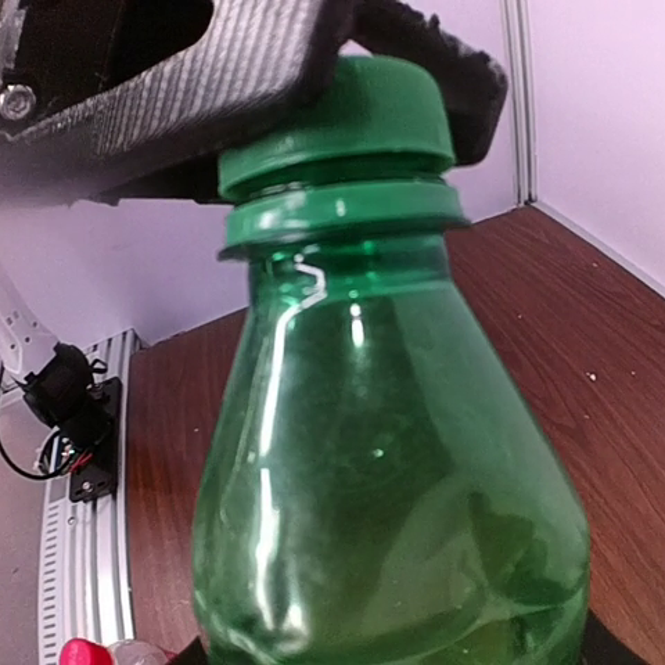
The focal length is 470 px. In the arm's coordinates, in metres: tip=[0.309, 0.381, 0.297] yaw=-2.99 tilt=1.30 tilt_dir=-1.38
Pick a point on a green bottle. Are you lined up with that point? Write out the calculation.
Green bottle: pixel (392, 518)
Spot straight below the gripper: (402, 581)
Error right in the image ≈ 0.006 m (measured in the arm's xy plane; from this camera angle, the point appears left of the landing spot)
Error up in the image ≈ -0.011 m (measured in the arm's xy plane; from this camera angle, the point appears above the landing spot)
Image right, in the arm's axes = (cos(yaw), sin(yaw)) = (cos(-2.99), sin(-2.99)) = (-0.989, -0.151)
Image up, in the arm's axes = (-sin(yaw), cos(yaw)) = (0.151, -0.989)
Move = error right × image right + error up × image up = 0.006 × (-0.989, -0.151) + (-0.011) × (0.151, -0.989) = (-0.008, 0.010) m
Goal = tip + move = (0.309, 0.381) + (-0.008, 0.010) = (0.301, 0.391) m
Length of the move = √((-0.008)² + 0.010²) = 0.013 m
Lined up (within 0.02 m)? 0.013 < 0.02, so yes
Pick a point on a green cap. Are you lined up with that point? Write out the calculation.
Green cap: pixel (365, 155)
Spot straight below the gripper: (402, 581)
Error right in the image ≈ 0.008 m (measured in the arm's xy plane; from this camera angle, the point appears left of the landing spot)
Error up in the image ≈ 0.019 m
Image right, in the arm's axes = (cos(yaw), sin(yaw)) = (cos(-2.99), sin(-2.99)) = (-0.989, -0.151)
Image up, in the arm's axes = (-sin(yaw), cos(yaw)) = (0.151, -0.989)
Move = error right × image right + error up × image up = 0.008 × (-0.989, -0.151) + 0.019 × (0.151, -0.989) = (-0.005, -0.020) m
Goal = tip + move = (0.309, 0.381) + (-0.005, -0.020) = (0.304, 0.361) m
Length of the move = √((-0.005)² + (-0.020)²) = 0.021 m
Lined up (within 0.02 m)? 0.021 ≥ 0.02, so no
